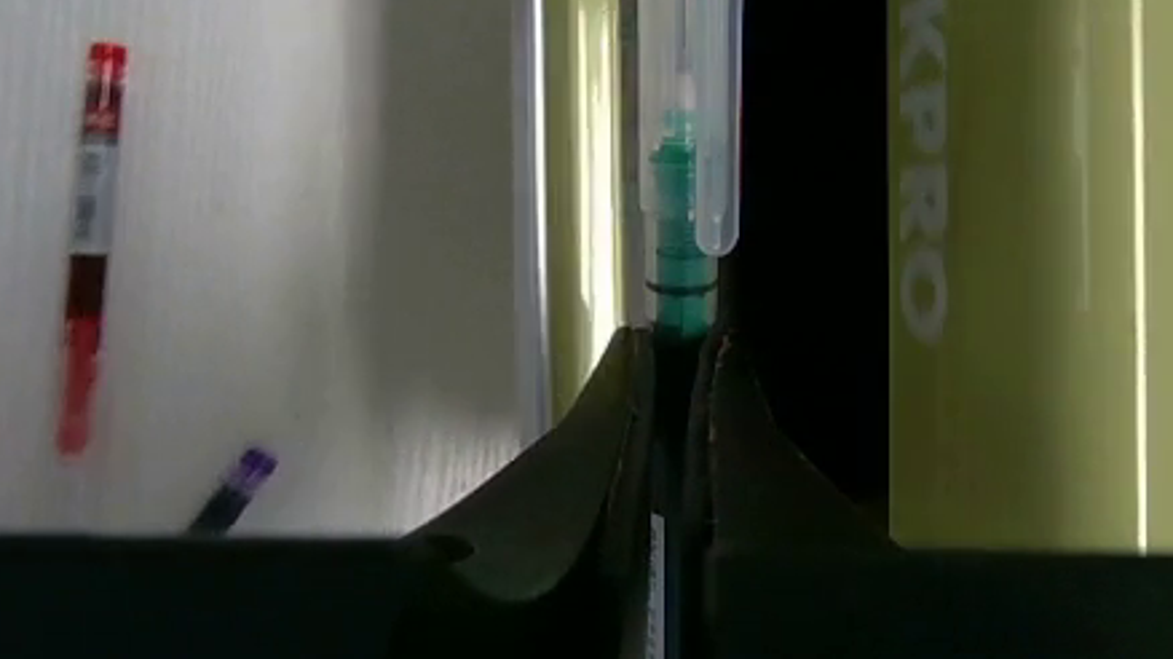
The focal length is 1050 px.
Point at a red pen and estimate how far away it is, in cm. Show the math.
Pixel: (105, 62)
Opposite edges: (71, 457), (107, 43)
Size in the image = √((107 - 71)² + (457 - 43)²) = 416 px
True size ≈ 11.4 cm
Distance from the camera = focal length × true size / size in the image = 1050 × 11.4 / 416 = 28.8 cm
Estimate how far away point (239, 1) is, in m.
0.305
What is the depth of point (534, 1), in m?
0.201
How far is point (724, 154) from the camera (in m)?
0.143
